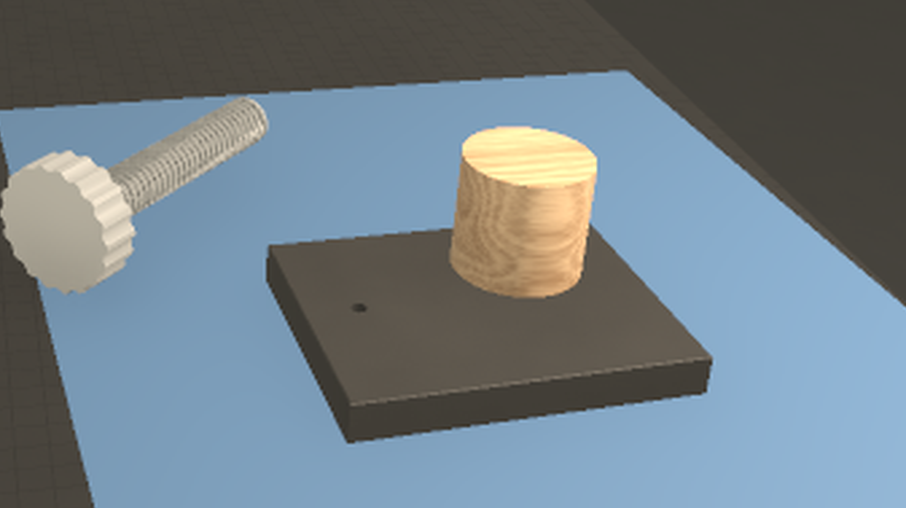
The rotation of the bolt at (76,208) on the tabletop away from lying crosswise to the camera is 62 deg.
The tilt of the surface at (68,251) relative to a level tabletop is 90 deg.
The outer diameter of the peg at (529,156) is 4.7 cm.
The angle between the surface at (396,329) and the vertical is 90 deg.
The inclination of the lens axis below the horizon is 29 deg.
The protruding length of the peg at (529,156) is 4.3 cm.
